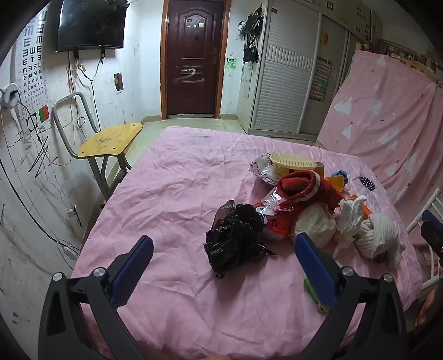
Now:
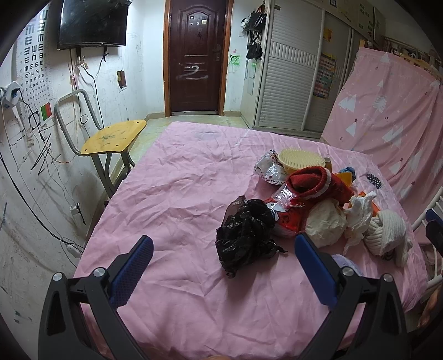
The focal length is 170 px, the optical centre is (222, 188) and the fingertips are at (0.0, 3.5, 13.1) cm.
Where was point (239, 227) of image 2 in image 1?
[228, 231]
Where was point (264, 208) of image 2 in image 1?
[252, 212]
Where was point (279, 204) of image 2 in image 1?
[268, 208]
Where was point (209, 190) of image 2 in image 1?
[201, 195]
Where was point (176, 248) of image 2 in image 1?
[169, 250]
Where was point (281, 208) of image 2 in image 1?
[270, 212]
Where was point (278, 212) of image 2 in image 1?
[267, 216]
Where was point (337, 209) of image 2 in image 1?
[326, 212]
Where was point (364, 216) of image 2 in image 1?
[354, 219]
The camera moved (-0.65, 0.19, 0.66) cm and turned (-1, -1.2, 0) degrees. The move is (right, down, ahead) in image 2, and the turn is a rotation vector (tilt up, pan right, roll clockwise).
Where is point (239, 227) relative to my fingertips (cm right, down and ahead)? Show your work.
In image 1: (228, 231)
Lens distortion: small
Without the rotation = (228, 231) rotated by (1, 1.2, 0) degrees = (232, 228)
Parallax in x = 232 − 239 = -7 px, too small to triangulate
Depth by eye ≈ 14.2 cm
Right of the camera = (x − centre x) × depth / focal length = (239 − 222) × 14.2 / 170 = 1.4 cm
Down from the camera = (y − centre y) × depth / focal length = (227 − 188) × 14.2 / 170 = 3.3 cm
From the fingertips = (right, down, depth) − fingertips = (1.4, 3.3, 14.2) − (0.0, 3.5, 13.1) = (1.4, -0.2, 1.1) cm
Between the fingers? maybe
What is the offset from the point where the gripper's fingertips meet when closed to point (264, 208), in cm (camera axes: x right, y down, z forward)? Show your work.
In image 1: (252, 212)
Lens distortion: small
Without the rotation = (252, 212) rotated by (1, 1.2, 0) degrees = (256, 209)
Parallax in x = 256 − 264 = -8 px, too small to triangulate
Depth by eye ≈ 15.6 cm
Right of the camera = (x − centre x) × depth / focal length = (264 − 222) × 15.6 / 170 = 3.9 cm
Down from the camera = (y − centre y) × depth / focal length = (208 − 188) × 15.6 / 170 = 1.8 cm
From the fingertips = (right, down, depth) − fingertips = (3.9, 1.8, 15.6) − (0.0, 3.5, 13.1) = (3.9, -1.7, 2.5) cm
Between the fingers? no
